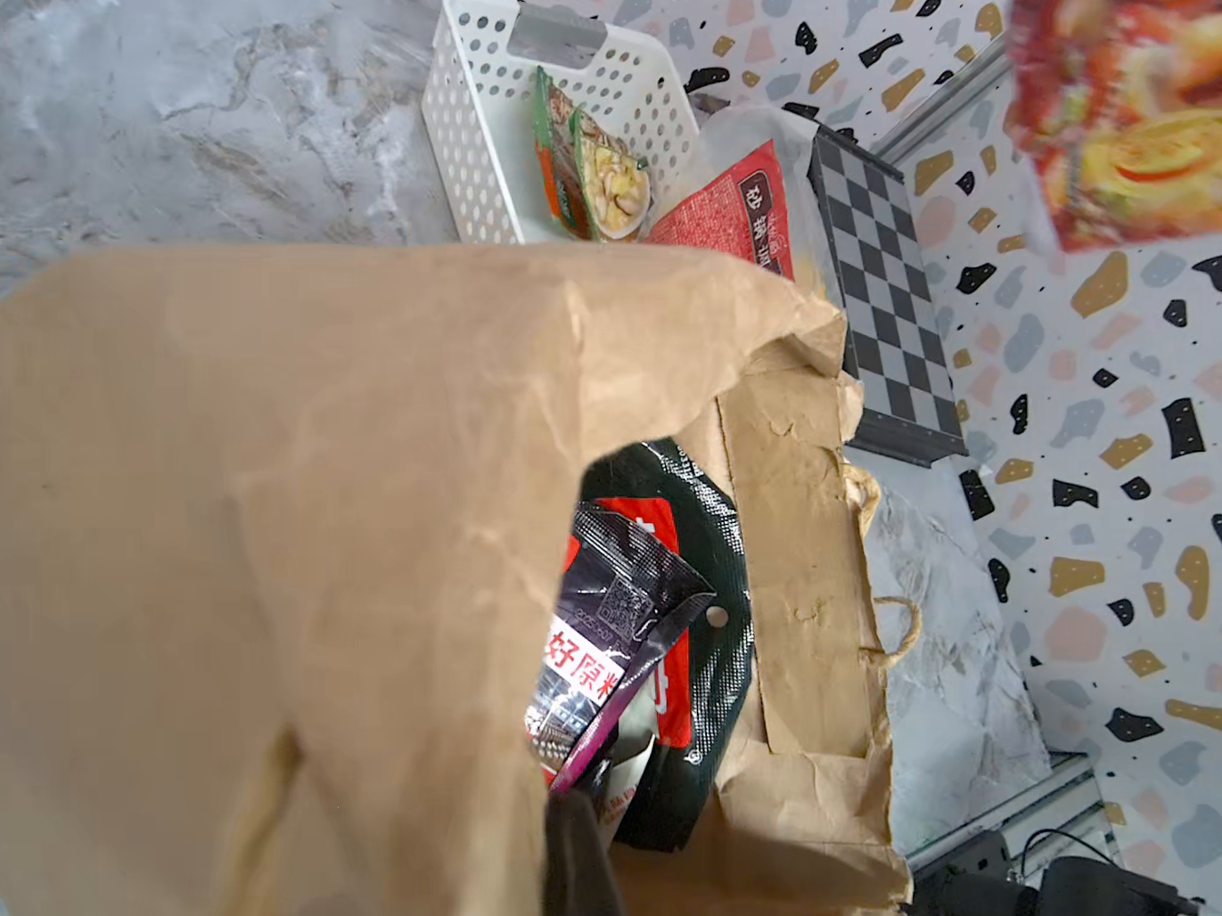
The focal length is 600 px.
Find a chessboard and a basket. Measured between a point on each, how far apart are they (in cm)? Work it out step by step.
Chessboard: at (896, 358), depth ≈ 64.4 cm
Basket: at (497, 35), depth ≈ 43.9 cm
Offset across the image ≈ 45.2 cm
Depth offset = 64.4 - 43.9 = 20.5 cm
Total distance = √(offset across the image² + depth offset²) = √(45.2² + 20.5²) = 49.6 cm
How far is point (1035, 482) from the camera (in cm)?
69.3
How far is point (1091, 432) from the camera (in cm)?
65.2
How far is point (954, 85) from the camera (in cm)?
75.7
